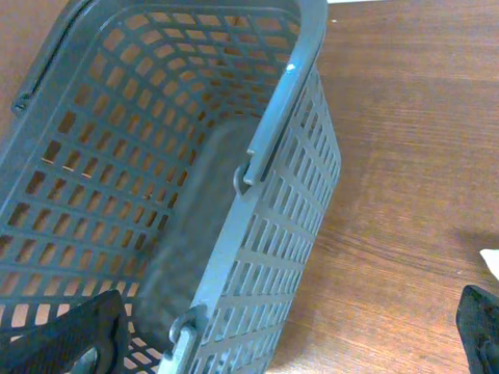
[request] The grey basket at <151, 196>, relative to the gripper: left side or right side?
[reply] Left.
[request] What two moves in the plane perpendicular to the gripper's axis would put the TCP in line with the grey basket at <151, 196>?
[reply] Left 0.208 m / down 0.154 m.
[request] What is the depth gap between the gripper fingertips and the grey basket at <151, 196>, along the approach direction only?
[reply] 0.360 m.
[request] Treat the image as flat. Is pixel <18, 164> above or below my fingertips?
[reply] Above.
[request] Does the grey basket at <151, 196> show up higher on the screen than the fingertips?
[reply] Yes.
